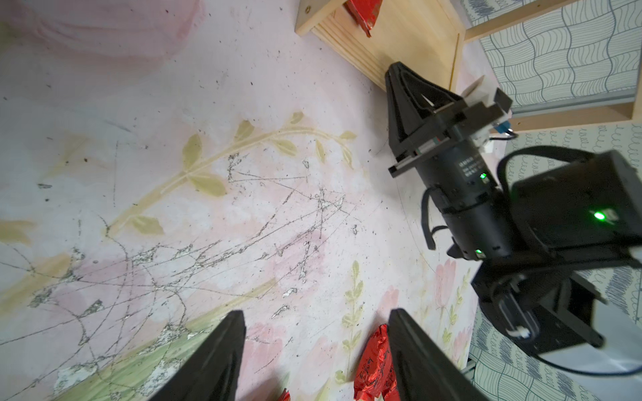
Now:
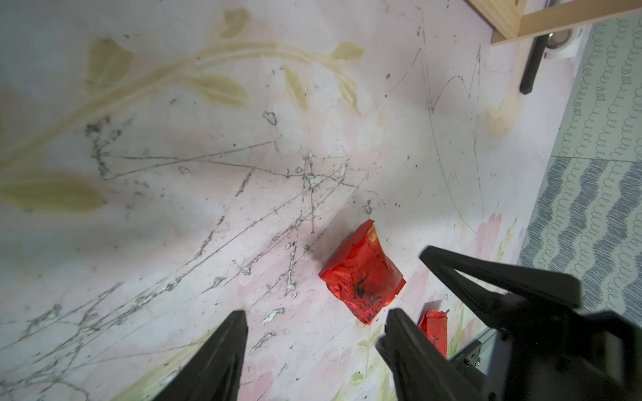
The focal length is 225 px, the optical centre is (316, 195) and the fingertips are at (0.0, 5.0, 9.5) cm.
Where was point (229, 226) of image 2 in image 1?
[276, 221]
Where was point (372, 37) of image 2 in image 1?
[361, 129]
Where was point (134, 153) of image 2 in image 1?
[244, 171]
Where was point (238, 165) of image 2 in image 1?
[287, 186]
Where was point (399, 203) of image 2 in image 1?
[375, 231]
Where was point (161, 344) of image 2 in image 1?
[227, 289]
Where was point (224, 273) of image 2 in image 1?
[268, 250]
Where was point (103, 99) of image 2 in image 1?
[238, 145]
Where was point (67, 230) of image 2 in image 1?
[208, 204]
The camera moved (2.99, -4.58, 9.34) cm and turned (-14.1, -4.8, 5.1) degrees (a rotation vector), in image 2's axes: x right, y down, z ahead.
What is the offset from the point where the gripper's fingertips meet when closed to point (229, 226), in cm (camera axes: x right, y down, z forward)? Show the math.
Match in image 1: (276, 221)
Lens distortion: small
Corrected for the turn = (276, 221) rotated by (14.1, 4.8, -5.1) degrees = (295, 168)
Disparity in x = 295 − 229 = 66 px
Pixels from centre = 295 − 316 = -21 px
Depth = (focal length × move right − pixels from centre × move ahead) ÷ disparity = (225 × 2.99 − (-21) × 9.34) ÷ 66 = (672.75 − (-196.14)) ÷ 66 = 868.89 ÷ 66 = 13.2 cm
Right of the camera = (x − centre x) × depth ÷ focal length = (229 − 316) × 13.2 ÷ 225 = -5.1 cm
Down from the camera = (y − centre y) × depth ÷ focal length = (226 − 195) × 13.2 ÷ 225 = 1.8 cm
From the fingertips = (right, down, depth) − fingertips = (-5.1, 1.8, 13.2) − (0.0, 5.0, 9.5) = (-5.1, -3.2, 3.7) cm
Between the fingers? no
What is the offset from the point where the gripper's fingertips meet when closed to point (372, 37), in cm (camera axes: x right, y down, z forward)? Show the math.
Match in image 1: (361, 129)
Lens distortion: small, but non-square pixels can throw off triangulation
Estimated depth ≈ 16.0 cm
Right of the camera ≈ 4.0 cm
Down from the camera ≈ -10.5 cm
From the fingertips = (right, down, depth) − fingertips = (4.0, -10.5, 16.0) − (0.0, 5.0, 9.5) = (4.0, -15.5, 6.5) cm
Between the fingers? no
